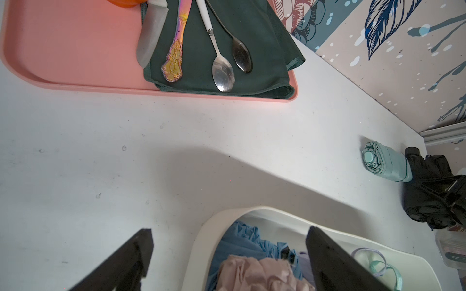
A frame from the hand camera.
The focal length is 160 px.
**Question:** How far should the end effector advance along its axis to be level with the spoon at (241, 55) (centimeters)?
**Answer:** around 24.2 centimeters

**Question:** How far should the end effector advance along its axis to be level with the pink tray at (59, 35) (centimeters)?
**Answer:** around 14.2 centimeters

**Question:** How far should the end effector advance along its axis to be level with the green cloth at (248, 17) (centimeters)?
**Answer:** around 29.9 centimeters

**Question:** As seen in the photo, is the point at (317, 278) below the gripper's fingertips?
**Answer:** yes

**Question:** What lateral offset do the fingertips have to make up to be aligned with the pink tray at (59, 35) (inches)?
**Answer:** 7.2 inches to the left

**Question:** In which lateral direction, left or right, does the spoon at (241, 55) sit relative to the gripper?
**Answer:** right

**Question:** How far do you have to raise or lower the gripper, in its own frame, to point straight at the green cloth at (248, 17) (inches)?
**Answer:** 5.7 inches up

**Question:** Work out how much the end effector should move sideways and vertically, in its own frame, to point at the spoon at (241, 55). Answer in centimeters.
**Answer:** 1.9 centimeters to the right and 8.7 centimeters up

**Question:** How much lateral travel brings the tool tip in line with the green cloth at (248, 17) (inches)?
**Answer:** 1.3 inches to the right

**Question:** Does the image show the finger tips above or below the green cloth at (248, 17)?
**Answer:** below

